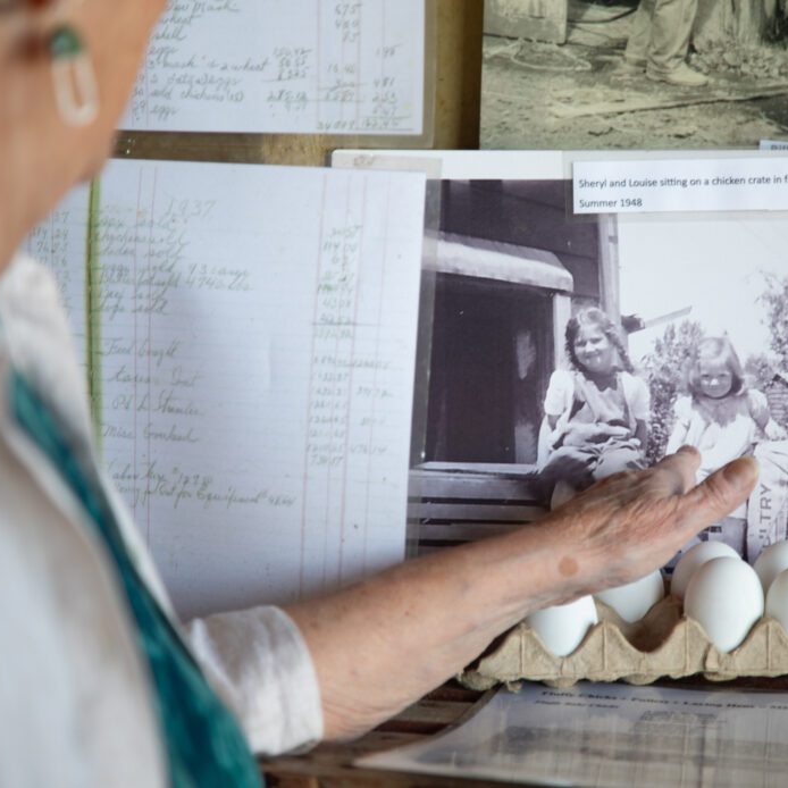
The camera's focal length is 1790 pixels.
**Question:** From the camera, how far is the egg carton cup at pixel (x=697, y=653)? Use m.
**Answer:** 0.977 m.

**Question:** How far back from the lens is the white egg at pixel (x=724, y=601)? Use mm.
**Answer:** 979 mm.

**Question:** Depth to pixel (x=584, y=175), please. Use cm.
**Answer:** 108.6 cm.

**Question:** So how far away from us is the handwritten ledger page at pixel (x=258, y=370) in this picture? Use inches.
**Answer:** 42.8 in.

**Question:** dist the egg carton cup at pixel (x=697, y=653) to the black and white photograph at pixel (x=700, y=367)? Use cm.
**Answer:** 18.6 cm.

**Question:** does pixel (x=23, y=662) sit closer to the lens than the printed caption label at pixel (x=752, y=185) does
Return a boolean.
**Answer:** True

